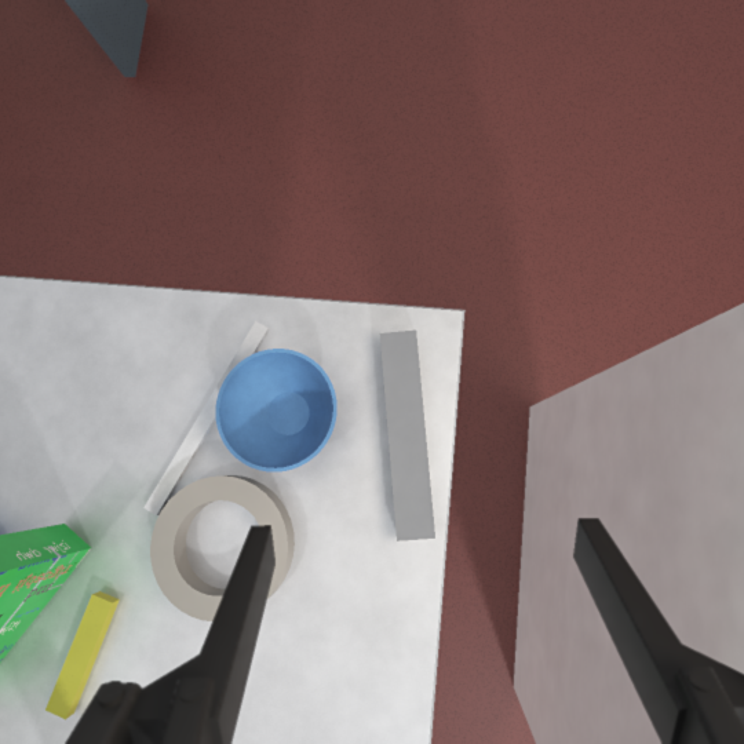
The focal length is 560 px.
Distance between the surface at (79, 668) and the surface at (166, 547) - 125 millimeters
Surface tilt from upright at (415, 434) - 90°
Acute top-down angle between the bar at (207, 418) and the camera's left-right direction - 60°
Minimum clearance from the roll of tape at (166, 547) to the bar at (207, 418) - 8 millimeters
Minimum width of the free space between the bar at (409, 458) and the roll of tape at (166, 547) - 89 millimeters
